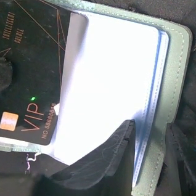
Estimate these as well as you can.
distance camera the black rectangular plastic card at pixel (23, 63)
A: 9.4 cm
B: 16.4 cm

B

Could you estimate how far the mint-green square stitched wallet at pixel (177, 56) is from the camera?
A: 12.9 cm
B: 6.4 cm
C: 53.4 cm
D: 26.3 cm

A

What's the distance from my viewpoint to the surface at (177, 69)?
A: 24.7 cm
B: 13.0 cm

B

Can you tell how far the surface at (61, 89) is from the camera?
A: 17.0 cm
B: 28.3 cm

A

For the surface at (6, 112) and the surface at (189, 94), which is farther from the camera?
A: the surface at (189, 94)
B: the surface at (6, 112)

B

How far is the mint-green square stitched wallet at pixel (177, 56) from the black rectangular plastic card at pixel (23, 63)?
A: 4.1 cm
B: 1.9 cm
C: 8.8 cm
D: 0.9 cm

C

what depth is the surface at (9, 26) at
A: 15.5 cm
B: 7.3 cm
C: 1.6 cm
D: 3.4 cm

A

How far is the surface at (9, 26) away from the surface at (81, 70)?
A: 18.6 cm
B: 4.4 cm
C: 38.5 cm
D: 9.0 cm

B

